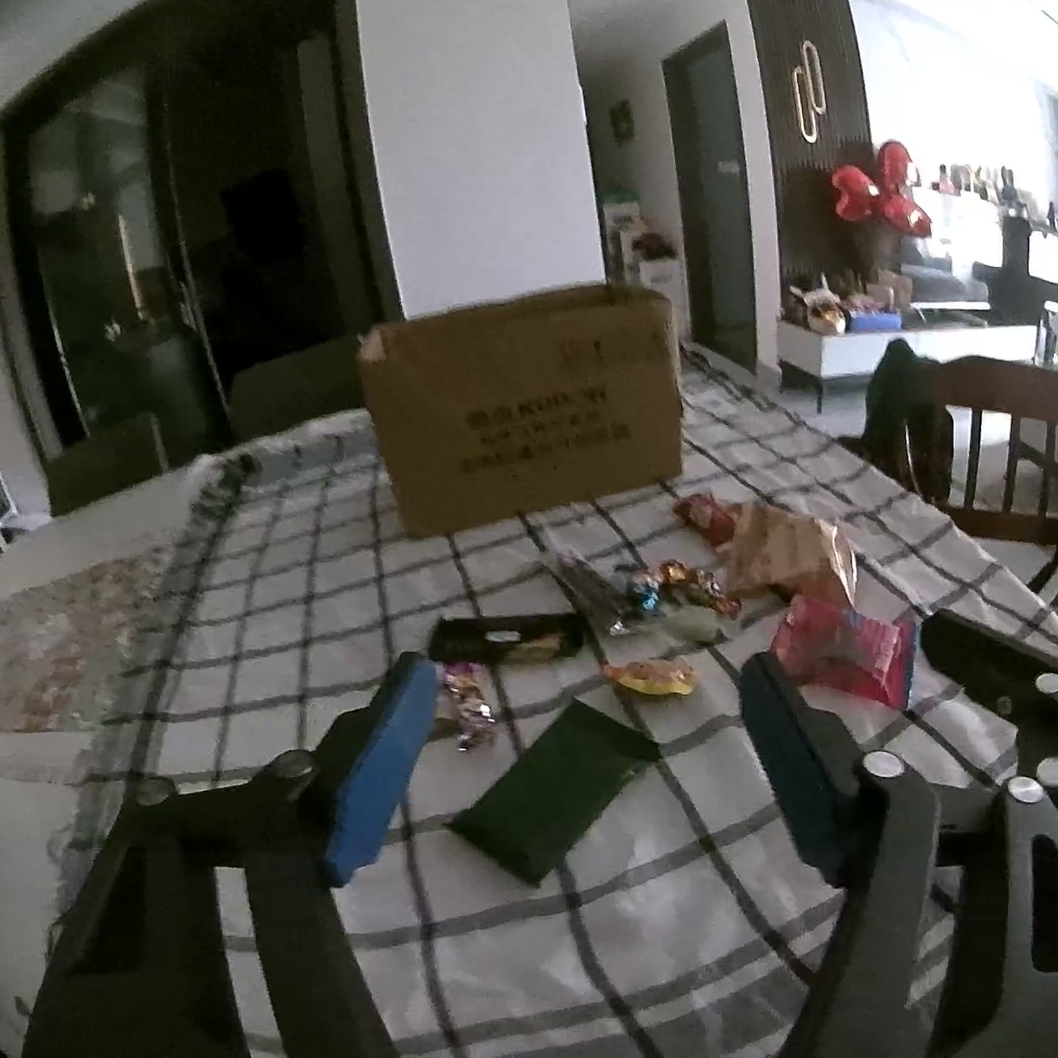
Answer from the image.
- the checked tablecloth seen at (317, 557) vs the brown bag nearer camera: The brown bag
- more remote of the open cardboard box and the black bar packet seen at (507, 640): The open cardboard box
- deeper object, the yellow candy seen at (654, 678) vs the dark wooden chair: The dark wooden chair
